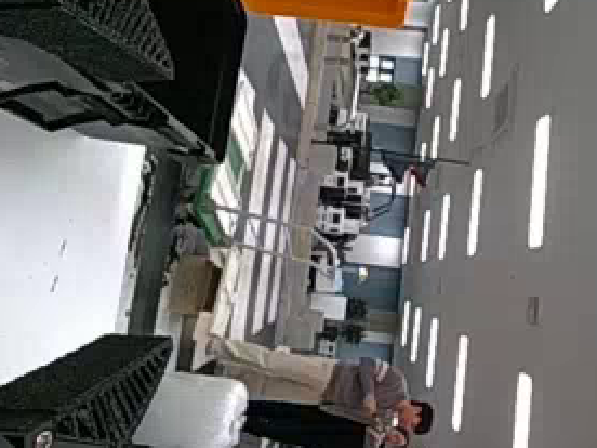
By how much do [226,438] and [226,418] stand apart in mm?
96

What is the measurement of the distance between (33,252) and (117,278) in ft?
0.557

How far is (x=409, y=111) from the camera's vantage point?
1100.6cm

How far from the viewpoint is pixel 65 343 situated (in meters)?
0.533

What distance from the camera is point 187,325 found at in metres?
3.178

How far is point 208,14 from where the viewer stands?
507mm

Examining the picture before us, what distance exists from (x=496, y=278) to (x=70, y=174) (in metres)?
5.610

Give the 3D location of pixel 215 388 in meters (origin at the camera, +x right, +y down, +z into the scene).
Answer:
(-0.421, 0.847, 2.495)

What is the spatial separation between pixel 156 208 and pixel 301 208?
480.8 cm

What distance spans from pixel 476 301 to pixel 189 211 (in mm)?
4613

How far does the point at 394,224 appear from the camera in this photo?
38.066 ft

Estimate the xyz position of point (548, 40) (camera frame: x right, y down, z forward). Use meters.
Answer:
(2.589, -1.911, 4.553)

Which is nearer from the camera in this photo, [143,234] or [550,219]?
[143,234]

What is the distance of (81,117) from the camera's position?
0.370 meters

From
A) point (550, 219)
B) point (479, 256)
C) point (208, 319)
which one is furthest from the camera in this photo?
point (479, 256)

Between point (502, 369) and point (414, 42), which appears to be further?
point (414, 42)

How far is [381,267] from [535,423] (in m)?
7.714

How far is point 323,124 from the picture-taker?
7.656 m

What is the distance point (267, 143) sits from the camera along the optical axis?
4.792 metres

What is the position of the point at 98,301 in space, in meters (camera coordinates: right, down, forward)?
(-0.237, 0.093, 0.588)

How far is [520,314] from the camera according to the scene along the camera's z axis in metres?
4.484

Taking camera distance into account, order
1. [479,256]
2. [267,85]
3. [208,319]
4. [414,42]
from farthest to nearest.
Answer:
[414,42]
[479,256]
[267,85]
[208,319]

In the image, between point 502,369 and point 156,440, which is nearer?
point 156,440
